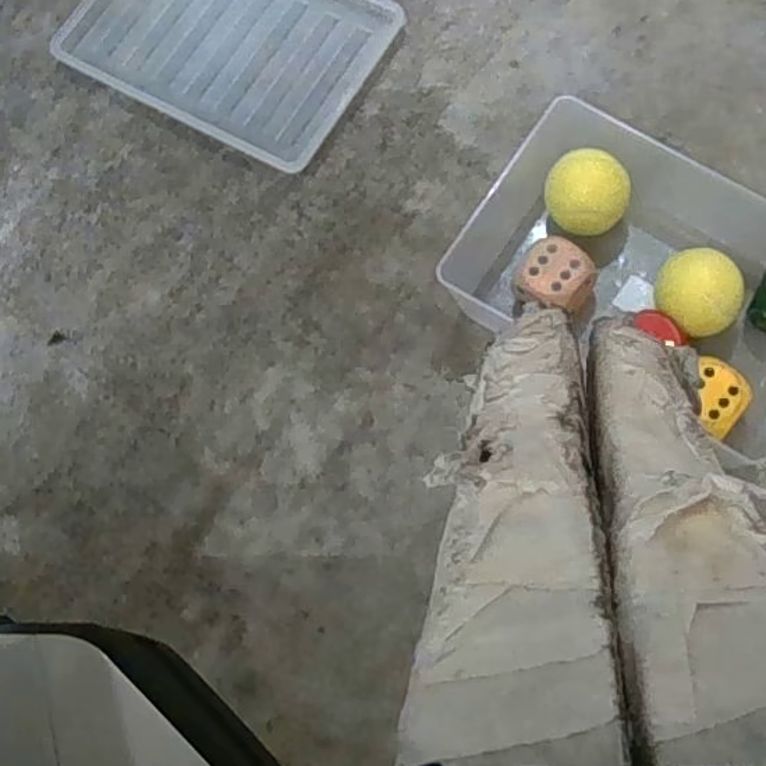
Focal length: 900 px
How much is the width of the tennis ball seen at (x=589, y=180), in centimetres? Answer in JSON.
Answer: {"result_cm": 6.2}
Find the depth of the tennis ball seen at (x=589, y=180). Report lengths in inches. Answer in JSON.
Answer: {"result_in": 25.6}
